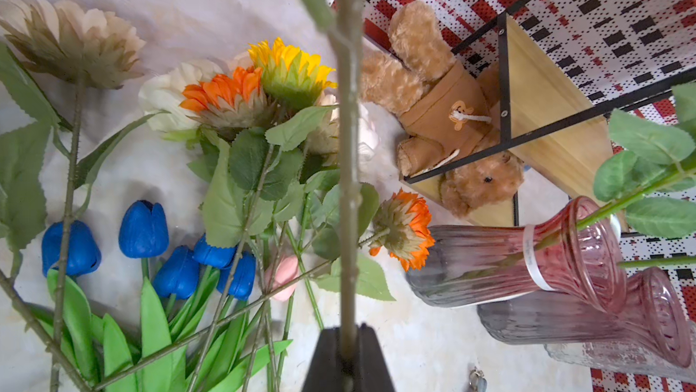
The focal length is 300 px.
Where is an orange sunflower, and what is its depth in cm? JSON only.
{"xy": [404, 217], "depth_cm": 34.9}
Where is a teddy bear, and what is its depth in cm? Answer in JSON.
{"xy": [442, 104], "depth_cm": 41.8}
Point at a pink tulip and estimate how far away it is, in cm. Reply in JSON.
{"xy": [286, 272], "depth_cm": 29.7}
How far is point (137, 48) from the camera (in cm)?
26.6
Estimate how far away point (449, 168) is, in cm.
38.8
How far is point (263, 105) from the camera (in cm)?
28.5
